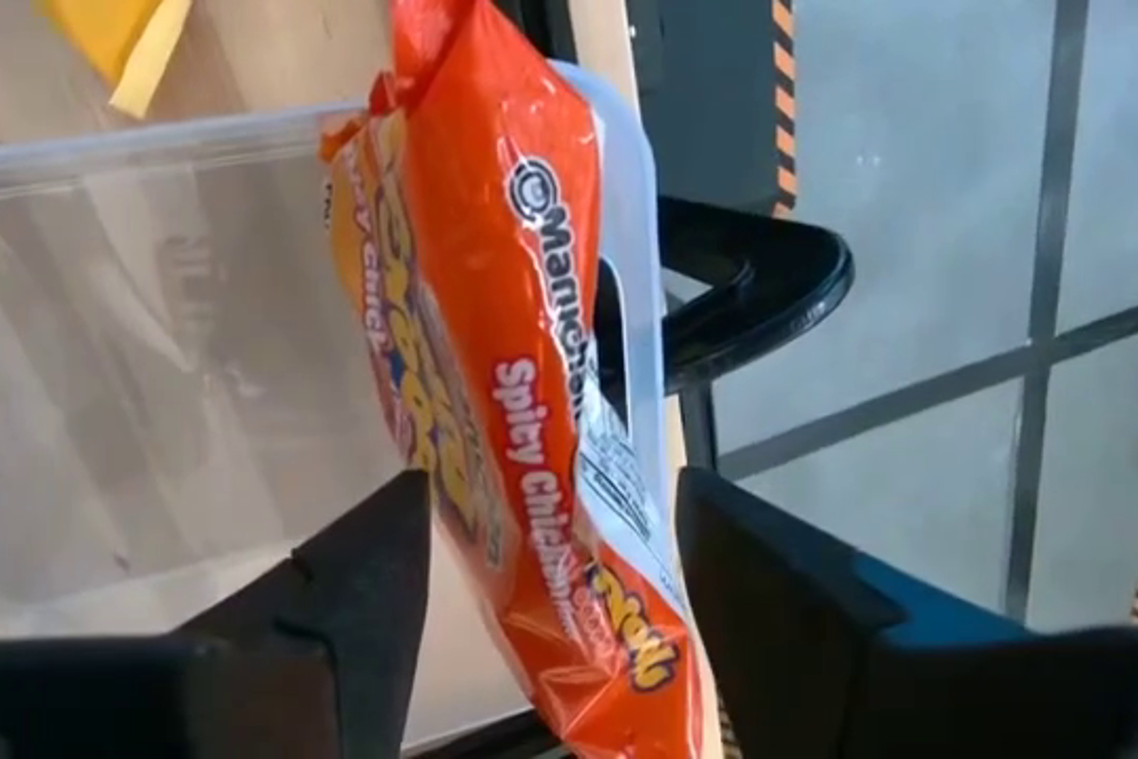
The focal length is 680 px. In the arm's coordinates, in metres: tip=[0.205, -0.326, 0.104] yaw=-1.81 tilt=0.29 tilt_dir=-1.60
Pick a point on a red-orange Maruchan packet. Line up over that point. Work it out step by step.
Red-orange Maruchan packet: at (468, 157)
Where the gripper would land: (566, 496)
Error right in the image ≈ -0.017 m
Error up in the image ≈ 0.052 m
Image right, in the arm's axes = (cos(yaw), sin(yaw)) = (cos(-1.81), sin(-1.81)) = (-0.237, -0.972)
Image up, in the arm's axes = (-sin(yaw), cos(yaw)) = (0.972, -0.237)
Move = error right × image right + error up × image up = -0.017 × (-0.237, -0.972) + 0.052 × (0.972, -0.237) = (0.055, 0.004) m
New position = tip + move = (0.205, -0.326) + (0.055, 0.004) = (0.260, -0.322) m
Distance to move = √(0.055² + 0.004²) = 0.055 m
Lined up to begin with (within 0.02 m)? 0.055 ≥ 0.02, so no
